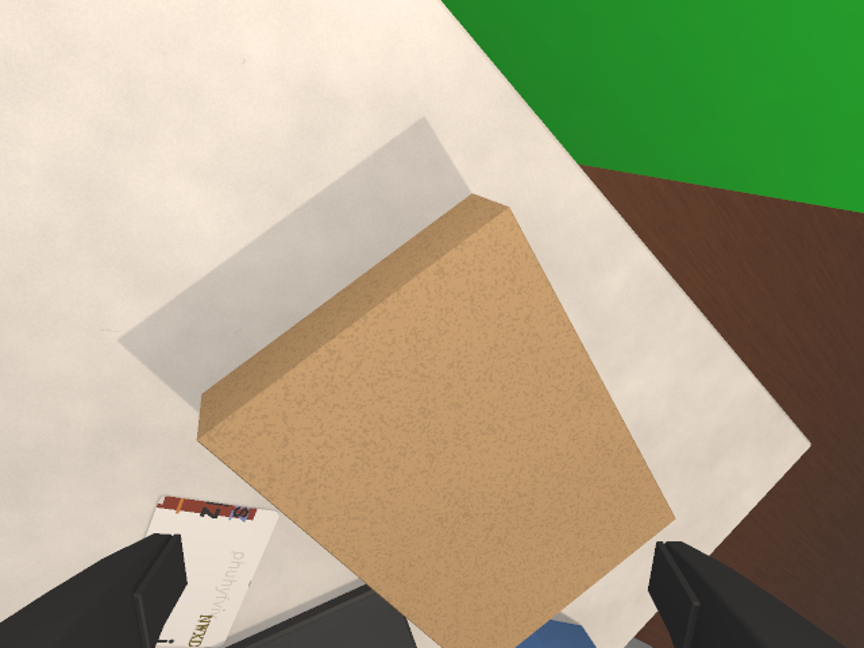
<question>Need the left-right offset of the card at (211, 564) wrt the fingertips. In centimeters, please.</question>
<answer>It comes to 10.2 centimeters left.</answer>
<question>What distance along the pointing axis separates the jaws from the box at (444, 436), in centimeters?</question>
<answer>11.9 centimeters more.</answer>
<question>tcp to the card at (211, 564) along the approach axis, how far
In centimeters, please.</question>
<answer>12.6 centimeters in the pointing direction.</answer>
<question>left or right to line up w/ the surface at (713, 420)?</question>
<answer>The answer is right.</answer>
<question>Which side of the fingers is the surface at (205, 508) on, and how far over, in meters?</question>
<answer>0.100 meters left.</answer>
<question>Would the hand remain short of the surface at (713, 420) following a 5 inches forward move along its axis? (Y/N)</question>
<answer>Y.</answer>
